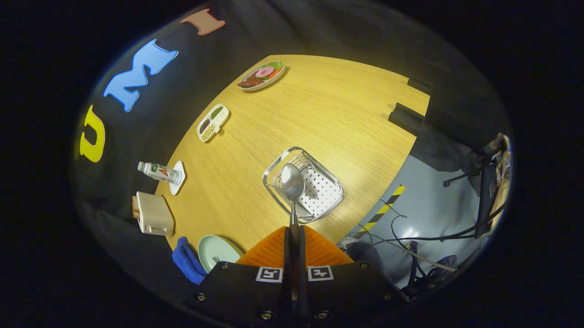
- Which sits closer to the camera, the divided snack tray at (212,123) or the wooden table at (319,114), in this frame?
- The wooden table.
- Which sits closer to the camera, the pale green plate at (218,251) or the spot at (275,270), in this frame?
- The spot at (275,270).
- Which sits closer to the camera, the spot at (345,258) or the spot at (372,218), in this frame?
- The spot at (345,258).
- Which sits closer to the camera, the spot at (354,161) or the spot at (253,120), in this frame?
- The spot at (354,161).
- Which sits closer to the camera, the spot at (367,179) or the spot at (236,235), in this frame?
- The spot at (367,179).
